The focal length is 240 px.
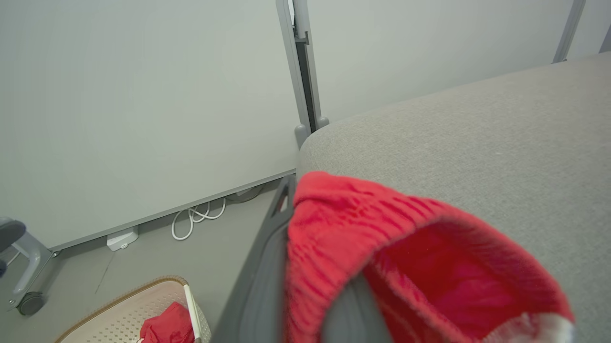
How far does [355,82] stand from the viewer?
2.438 feet

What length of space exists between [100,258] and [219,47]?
0.807 meters

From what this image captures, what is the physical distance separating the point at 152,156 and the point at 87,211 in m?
0.291

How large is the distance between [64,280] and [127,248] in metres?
0.205

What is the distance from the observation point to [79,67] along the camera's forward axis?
0.521 meters

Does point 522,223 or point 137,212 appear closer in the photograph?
point 522,223

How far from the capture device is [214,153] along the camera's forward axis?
73.2cm

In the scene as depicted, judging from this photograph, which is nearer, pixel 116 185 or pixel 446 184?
pixel 446 184

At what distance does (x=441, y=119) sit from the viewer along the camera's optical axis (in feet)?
1.277

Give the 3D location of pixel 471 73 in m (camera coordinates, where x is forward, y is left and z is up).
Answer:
(0.840, -0.625, 0.366)

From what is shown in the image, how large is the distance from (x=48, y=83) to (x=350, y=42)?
776 mm

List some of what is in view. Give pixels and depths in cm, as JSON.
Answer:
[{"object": "power strip", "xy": [121, 238], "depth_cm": 79.3}, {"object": "cream basket", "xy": [120, 314], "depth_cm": 47.2}]

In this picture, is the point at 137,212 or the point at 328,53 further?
the point at 137,212

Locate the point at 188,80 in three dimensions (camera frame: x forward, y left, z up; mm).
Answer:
(604, 300, 239)

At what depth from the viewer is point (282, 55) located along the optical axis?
2.091ft

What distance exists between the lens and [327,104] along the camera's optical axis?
762 millimetres

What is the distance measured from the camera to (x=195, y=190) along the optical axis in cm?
78.6

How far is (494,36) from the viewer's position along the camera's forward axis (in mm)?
780
